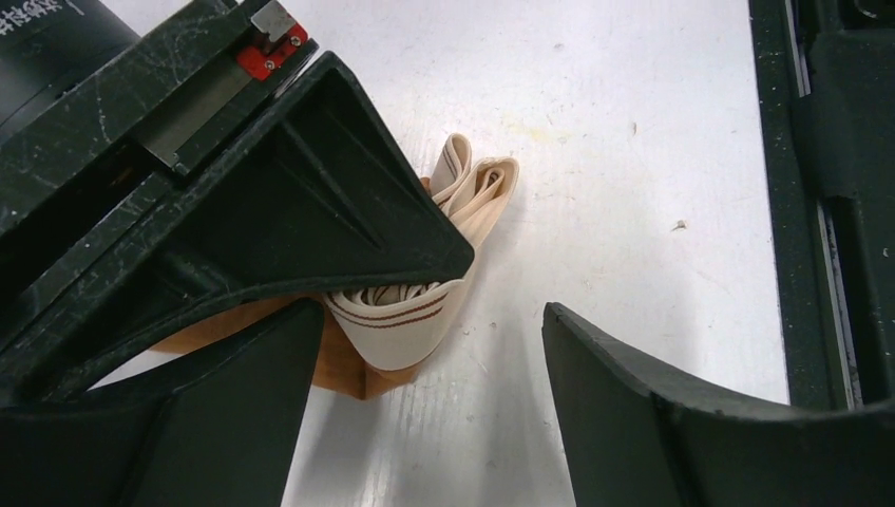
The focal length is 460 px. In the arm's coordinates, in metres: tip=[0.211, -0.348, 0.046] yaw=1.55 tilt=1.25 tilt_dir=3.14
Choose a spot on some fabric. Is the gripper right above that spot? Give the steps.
Fabric: pixel (386, 324)
Where the gripper would land: (429, 311)
Error right in the picture: about -0.012 m
Error up in the picture: about -0.006 m
Picture right, in the arm's axes = (cos(yaw), sin(yaw)) = (cos(1.55), sin(1.55)) = (0.021, 1.000)
Picture up, in the arm's axes = (-sin(yaw), cos(yaw)) = (-1.000, 0.021)
Move = error right * picture right + error up * picture up = -0.012 * (0.021, 1.000) + (-0.006) * (-1.000, 0.021) = (0.006, -0.012) m
New position = tip + move = (0.211, -0.348) + (0.006, -0.012) = (0.217, -0.360) m
Length of the move = sqrt(0.006^2 + (-0.012)^2) = 0.013 m
Lined up (within 0.02 m)? 0.013 < 0.02, so yes
